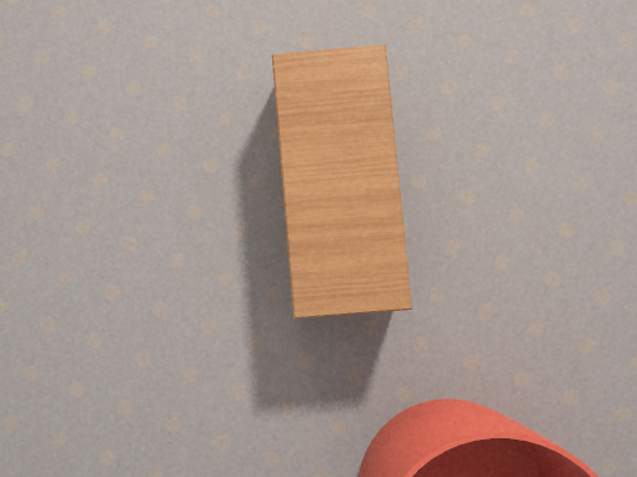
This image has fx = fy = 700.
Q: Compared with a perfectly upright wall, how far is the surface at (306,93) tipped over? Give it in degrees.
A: 90 deg
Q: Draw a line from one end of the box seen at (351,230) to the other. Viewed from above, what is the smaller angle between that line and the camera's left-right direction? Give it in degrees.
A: 85 deg
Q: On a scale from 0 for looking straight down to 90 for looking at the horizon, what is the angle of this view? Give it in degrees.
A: 4 deg
